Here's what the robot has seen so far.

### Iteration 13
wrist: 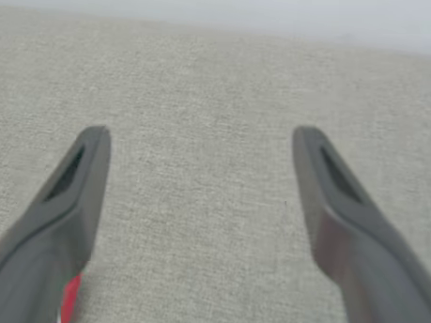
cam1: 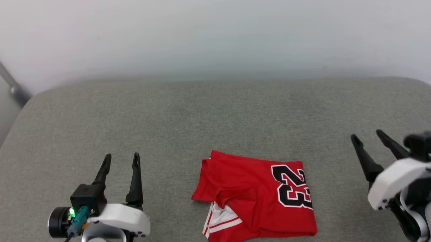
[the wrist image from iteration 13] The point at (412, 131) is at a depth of 13.5 in.

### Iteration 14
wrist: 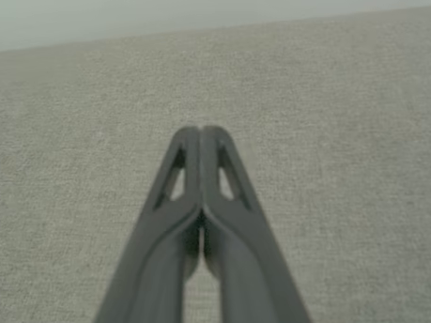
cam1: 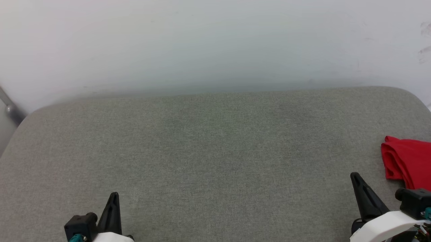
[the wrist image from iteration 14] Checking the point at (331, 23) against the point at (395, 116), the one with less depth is the point at (395, 116).
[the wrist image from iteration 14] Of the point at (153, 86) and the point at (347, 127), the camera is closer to the point at (347, 127).
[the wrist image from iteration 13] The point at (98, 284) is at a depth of 10.0 in.
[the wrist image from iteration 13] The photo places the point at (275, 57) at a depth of 16.1 in.
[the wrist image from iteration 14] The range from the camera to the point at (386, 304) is 8.8 in.
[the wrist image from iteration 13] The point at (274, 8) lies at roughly 22.6 in from the camera.
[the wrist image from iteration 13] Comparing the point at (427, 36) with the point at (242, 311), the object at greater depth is the point at (427, 36).
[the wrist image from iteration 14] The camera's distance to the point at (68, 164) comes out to 12.8 in.
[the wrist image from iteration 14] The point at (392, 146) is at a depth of 11.5 in.
